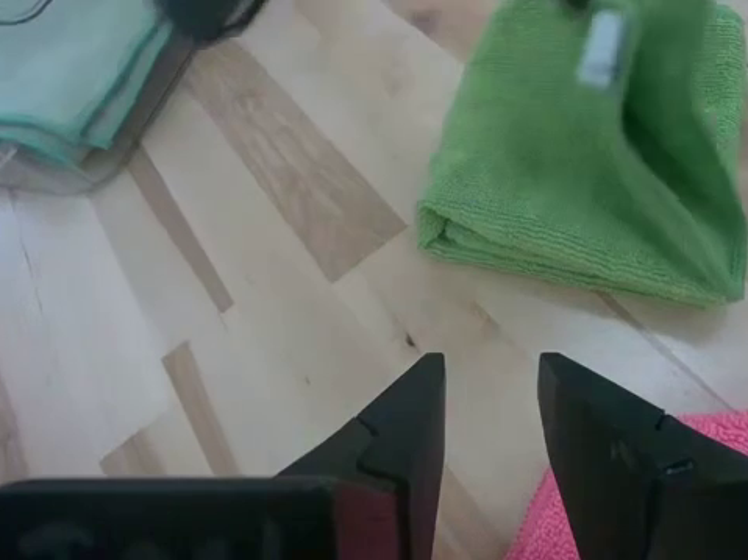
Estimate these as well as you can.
Is my hand over to the left of the light-green microfiber towel seen at (583, 197)? Yes or no?
yes
down or up in the image to keep the gripper away from the light-green microfiber towel seen at (583, 197)?
down
